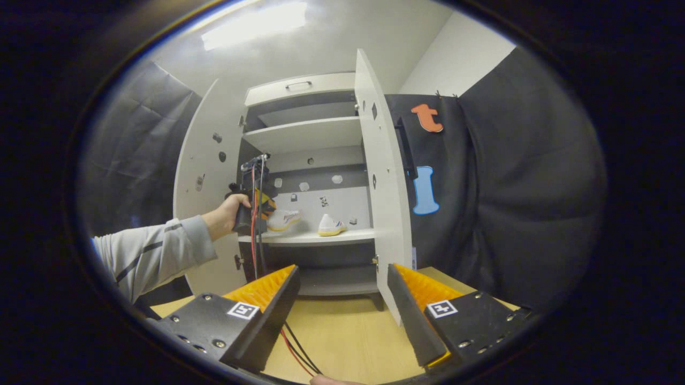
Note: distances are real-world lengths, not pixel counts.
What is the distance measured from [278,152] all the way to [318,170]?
0.242 metres

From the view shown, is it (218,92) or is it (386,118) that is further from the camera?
(218,92)

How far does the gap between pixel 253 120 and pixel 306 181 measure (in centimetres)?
42.4

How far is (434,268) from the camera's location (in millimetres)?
840

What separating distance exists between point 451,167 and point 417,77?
1.544m

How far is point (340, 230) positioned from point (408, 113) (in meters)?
0.984

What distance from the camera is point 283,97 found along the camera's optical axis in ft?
1.817

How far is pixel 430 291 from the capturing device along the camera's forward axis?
90mm

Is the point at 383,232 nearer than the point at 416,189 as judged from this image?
Yes

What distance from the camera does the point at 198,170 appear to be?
324 millimetres

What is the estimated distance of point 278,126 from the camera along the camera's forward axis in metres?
0.568

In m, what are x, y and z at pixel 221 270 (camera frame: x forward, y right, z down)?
(0.348, -0.342, 0.236)

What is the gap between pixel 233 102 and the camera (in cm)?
44.5

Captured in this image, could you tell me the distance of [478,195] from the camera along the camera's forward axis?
34.89 inches

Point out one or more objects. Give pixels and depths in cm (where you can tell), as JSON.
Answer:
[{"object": "counter", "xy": [342, 343]}, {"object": "shoe cabinet", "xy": [313, 134], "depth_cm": 65.5}]

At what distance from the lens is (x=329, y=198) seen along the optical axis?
2.595ft

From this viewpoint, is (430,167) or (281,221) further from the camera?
(430,167)

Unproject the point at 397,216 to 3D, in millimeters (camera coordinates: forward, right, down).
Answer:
(264, 86, 37)
